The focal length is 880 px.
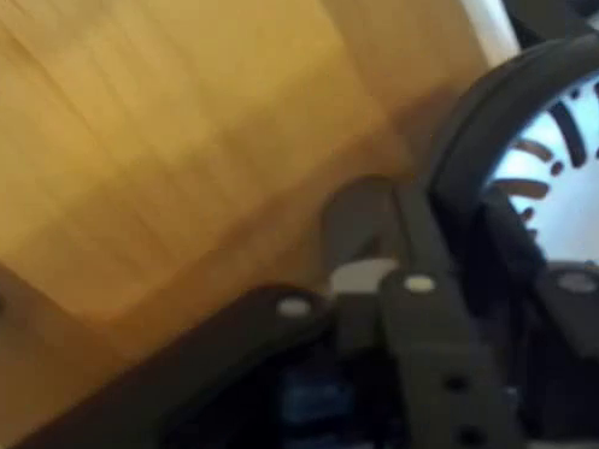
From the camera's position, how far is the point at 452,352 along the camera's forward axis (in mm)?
106

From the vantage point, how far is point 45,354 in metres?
0.451

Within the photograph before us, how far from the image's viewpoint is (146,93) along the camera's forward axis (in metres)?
0.383

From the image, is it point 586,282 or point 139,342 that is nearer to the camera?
point 586,282

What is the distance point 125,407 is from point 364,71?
13.27 inches

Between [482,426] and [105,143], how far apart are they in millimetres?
323

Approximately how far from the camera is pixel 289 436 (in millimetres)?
126

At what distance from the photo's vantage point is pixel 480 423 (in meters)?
0.093

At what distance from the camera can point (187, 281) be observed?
473mm

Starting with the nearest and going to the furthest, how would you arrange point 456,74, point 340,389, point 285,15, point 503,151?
point 340,389 < point 503,151 < point 285,15 < point 456,74

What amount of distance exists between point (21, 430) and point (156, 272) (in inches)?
4.02

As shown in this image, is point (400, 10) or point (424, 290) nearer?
point (424, 290)

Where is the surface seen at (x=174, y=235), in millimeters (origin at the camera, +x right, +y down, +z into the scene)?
(-63, 5, 446)

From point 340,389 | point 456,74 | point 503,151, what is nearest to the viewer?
point 340,389

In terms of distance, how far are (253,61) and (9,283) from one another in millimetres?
160

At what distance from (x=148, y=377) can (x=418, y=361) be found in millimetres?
32

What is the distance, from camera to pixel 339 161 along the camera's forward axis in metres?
0.454

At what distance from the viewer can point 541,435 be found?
0.131 meters

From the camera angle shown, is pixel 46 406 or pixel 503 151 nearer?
pixel 503 151

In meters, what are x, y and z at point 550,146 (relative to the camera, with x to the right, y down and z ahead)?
(0.054, -0.017, 0.190)

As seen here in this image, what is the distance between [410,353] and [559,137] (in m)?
0.099

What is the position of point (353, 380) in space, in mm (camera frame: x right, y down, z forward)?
(7, 21, 124)

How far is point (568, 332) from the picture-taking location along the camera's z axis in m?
0.116
